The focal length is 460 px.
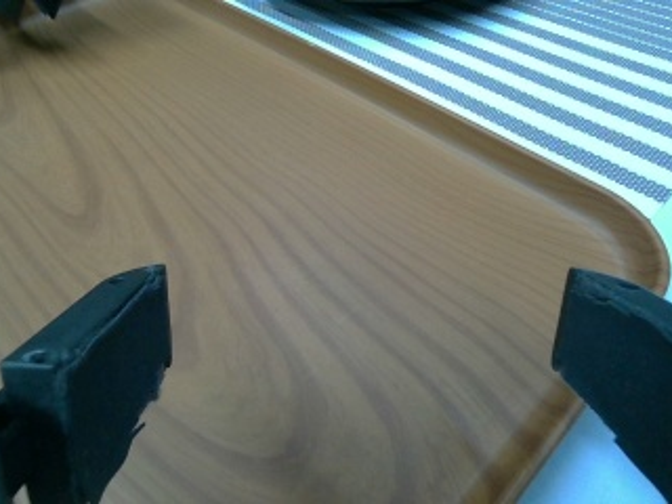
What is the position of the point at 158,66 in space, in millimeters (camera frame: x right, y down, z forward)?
(-100, -105, 252)

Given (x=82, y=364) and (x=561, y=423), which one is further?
(x=561, y=423)

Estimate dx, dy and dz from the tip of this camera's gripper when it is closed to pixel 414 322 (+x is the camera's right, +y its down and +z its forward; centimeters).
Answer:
(2.1, 1.6, 3.5)

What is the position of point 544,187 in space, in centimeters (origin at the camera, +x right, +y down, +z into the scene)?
(8.2, -2.5, 18.3)

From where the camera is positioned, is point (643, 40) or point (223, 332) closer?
point (223, 332)

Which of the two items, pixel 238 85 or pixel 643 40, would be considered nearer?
pixel 238 85

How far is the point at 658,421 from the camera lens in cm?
7.2

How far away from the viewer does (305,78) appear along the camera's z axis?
24.0 cm

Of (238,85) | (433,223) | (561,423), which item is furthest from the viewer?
(238,85)

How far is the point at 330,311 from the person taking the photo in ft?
0.49

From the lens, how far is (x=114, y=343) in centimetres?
6.3

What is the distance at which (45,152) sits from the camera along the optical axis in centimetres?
20.6

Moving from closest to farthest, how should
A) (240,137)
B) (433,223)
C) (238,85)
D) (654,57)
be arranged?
1. (433,223)
2. (240,137)
3. (238,85)
4. (654,57)

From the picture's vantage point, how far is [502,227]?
0.17 meters

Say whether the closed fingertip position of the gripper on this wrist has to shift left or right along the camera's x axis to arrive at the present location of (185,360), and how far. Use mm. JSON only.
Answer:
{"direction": "left", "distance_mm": 50}

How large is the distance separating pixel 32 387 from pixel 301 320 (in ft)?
0.33

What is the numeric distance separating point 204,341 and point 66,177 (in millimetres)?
110

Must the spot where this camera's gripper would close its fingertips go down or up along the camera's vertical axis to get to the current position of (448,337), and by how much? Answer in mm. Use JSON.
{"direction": "down", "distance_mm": 20}

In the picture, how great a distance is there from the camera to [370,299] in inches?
6.04

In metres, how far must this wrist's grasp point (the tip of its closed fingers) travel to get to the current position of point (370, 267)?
0.05

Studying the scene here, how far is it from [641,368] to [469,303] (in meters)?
0.08

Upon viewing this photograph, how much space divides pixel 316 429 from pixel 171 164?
13.2 cm

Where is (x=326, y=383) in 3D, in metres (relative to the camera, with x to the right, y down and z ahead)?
(-0.003, 0.039, 0.135)

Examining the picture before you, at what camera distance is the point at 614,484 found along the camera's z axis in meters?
0.12

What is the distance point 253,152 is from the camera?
0.666 ft

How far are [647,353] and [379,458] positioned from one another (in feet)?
0.24

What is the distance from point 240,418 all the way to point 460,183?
123 mm
